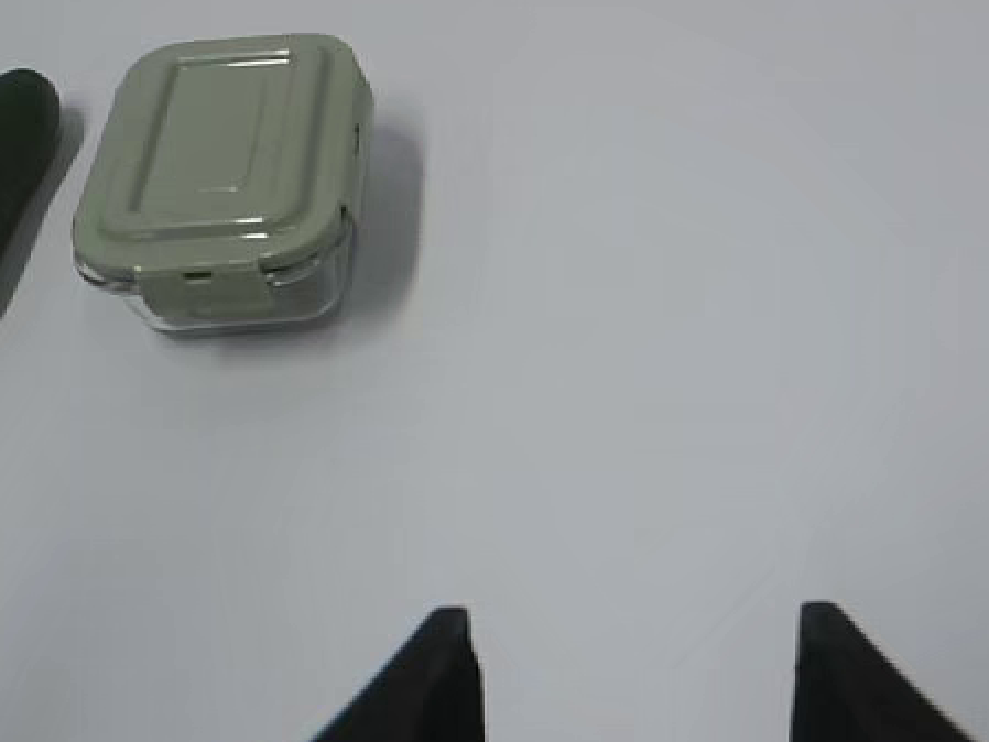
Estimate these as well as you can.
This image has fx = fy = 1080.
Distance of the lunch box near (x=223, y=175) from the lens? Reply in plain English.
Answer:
The estimated depth of the lunch box near (x=223, y=175) from the camera is 41.7 centimetres.
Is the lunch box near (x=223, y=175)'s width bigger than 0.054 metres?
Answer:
Yes.
